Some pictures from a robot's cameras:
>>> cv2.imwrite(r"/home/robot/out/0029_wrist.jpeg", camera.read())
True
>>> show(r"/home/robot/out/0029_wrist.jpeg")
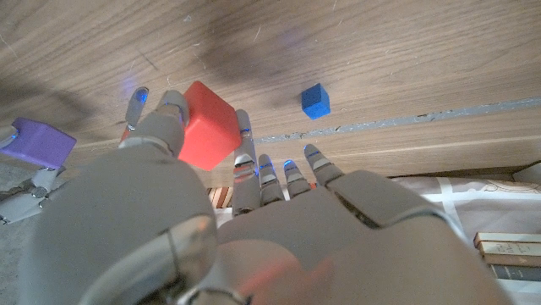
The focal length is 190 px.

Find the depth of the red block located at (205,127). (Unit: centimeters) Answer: 12.6
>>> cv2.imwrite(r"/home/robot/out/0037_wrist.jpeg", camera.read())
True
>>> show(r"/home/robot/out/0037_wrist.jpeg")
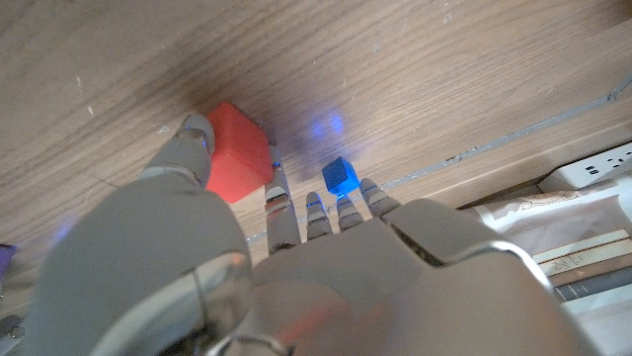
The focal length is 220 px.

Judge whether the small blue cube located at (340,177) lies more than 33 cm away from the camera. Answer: no
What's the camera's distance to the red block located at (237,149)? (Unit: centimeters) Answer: 12.5
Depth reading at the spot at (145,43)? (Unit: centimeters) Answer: 10.5
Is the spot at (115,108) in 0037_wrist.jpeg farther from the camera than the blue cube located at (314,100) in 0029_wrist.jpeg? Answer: no
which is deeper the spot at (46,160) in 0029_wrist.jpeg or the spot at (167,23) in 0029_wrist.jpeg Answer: spot at (46,160) in 0029_wrist.jpeg
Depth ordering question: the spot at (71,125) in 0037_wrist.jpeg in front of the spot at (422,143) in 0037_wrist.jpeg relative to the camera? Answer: yes
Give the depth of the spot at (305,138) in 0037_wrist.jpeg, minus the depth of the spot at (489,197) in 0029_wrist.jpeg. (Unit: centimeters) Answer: -18.7
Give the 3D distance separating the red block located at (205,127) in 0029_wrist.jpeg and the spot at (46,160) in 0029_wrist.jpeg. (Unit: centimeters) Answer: 24.4
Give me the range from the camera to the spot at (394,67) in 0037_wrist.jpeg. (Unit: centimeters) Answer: 14.9
